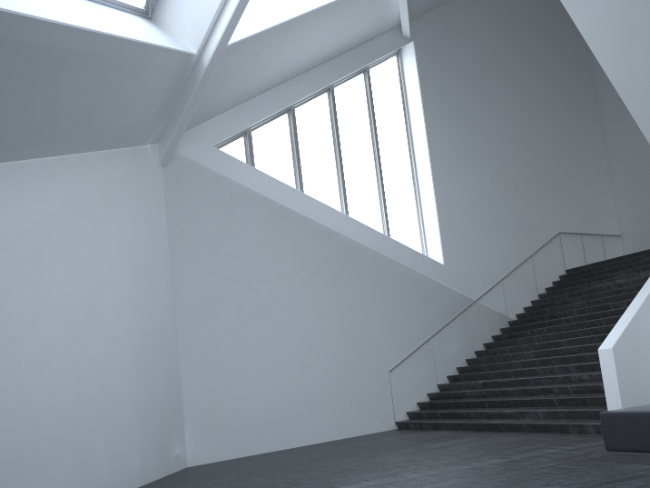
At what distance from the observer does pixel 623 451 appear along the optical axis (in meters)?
8.84

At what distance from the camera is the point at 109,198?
12.5 m

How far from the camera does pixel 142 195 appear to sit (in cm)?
1401

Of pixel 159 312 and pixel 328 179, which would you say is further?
pixel 328 179

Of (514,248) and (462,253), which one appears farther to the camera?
(514,248)

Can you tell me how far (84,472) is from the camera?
10.4 metres

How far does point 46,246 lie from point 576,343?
1105 centimetres

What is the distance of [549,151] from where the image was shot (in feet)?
78.3

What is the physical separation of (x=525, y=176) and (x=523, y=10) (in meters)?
5.44

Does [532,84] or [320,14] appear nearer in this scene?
[320,14]

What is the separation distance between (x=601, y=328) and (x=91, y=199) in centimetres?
1046

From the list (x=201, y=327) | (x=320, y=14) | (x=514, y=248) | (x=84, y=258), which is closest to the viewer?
(x=84, y=258)

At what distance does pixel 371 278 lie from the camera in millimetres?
18219

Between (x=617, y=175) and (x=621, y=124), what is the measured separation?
5.25 ft

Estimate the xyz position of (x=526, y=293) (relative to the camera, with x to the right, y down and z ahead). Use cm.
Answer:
(545, 135, 2177)

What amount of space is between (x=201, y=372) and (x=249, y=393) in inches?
44.8

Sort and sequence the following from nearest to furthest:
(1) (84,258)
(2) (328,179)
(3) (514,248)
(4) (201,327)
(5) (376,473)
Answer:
(5) (376,473), (1) (84,258), (4) (201,327), (2) (328,179), (3) (514,248)

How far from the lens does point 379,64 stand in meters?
20.7

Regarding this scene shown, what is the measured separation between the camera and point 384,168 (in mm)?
20077

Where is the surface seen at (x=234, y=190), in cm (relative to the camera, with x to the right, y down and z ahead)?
(-182, -108, 1627)

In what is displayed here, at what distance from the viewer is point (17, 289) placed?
30.6 ft

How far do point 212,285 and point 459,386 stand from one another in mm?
6268

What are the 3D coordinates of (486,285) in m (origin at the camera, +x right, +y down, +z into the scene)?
(4.16, 1.08, 20.75)
